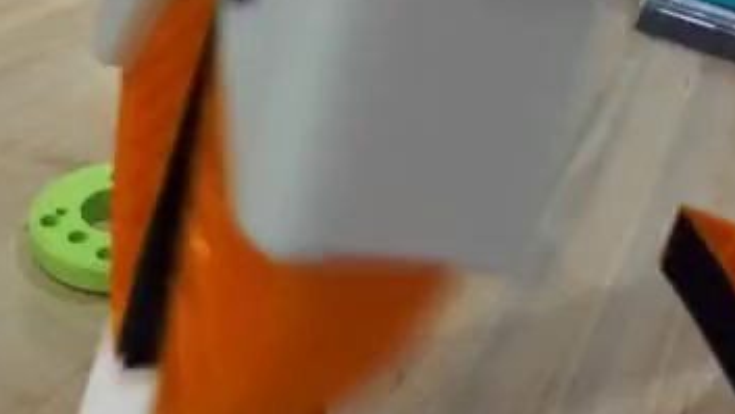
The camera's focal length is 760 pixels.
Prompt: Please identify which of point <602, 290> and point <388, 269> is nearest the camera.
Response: Point <388, 269>

